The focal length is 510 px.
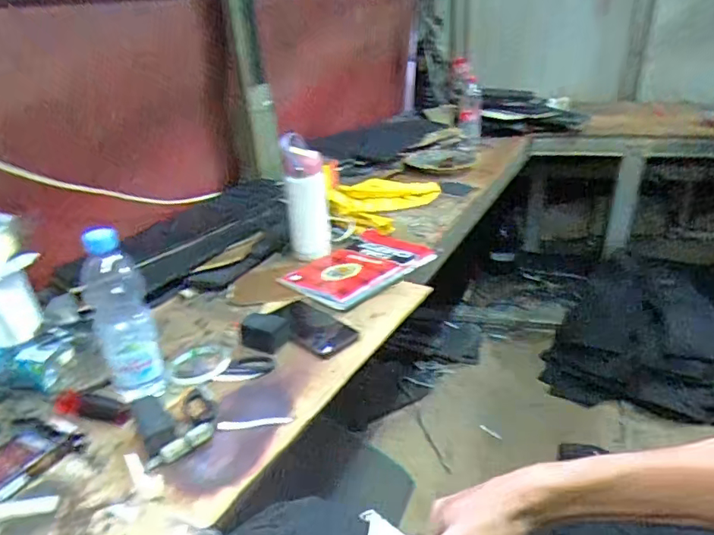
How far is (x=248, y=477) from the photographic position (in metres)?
0.57

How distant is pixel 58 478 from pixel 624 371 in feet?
5.63

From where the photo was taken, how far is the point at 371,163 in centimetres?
141.3

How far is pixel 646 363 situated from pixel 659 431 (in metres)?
0.27

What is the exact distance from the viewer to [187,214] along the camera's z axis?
105.5 cm

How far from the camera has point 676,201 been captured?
6.983ft

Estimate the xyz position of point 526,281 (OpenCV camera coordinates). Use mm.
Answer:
(761, 63, 2290)

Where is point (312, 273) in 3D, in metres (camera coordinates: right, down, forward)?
(-0.081, 0.012, 0.934)

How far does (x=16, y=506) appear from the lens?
52.3cm

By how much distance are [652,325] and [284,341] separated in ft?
5.23

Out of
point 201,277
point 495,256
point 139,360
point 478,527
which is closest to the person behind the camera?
point 478,527

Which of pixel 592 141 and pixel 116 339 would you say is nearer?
pixel 116 339

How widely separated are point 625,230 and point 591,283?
1.269 feet

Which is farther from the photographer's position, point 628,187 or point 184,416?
point 628,187

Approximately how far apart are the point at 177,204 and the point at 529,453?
4.070ft

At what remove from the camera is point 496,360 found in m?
1.83

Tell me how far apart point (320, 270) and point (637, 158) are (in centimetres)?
140.5

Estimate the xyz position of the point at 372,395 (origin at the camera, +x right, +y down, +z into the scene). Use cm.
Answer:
(5.1, 42.9, 170.9)

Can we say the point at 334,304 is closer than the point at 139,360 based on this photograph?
No

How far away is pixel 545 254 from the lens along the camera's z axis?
250.3cm

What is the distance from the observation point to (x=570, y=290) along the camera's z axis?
226.3 centimetres

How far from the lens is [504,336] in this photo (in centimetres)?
204.7

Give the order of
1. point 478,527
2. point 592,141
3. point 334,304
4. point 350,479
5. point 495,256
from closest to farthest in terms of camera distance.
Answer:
point 478,527 → point 334,304 → point 350,479 → point 592,141 → point 495,256
